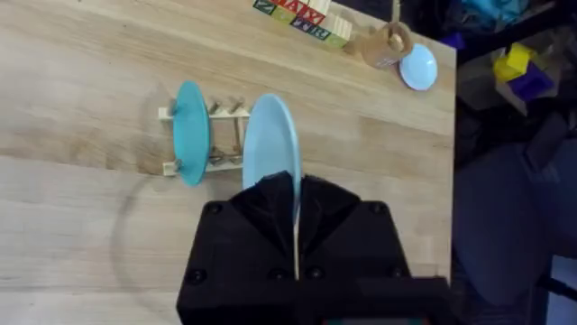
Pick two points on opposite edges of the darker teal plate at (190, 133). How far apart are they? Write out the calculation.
Physical size ≈ 11.0 cm
Edges: (187, 81), (196, 184)
Size in the image = √((196 - 187)² + (184 - 81)²) = 103 px
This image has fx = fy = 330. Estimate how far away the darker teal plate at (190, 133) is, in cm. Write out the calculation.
Distance = focal length × physical size / size in the image = 330 × 11.0 / 103 = 35.2 cm
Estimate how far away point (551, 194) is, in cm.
118.8
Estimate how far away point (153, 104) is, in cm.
41.0
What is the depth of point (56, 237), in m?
0.36
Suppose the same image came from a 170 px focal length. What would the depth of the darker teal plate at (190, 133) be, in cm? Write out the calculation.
Distance = focal length × physical size / size in the image = 170 × 11.0 / 103 = 18.2 cm
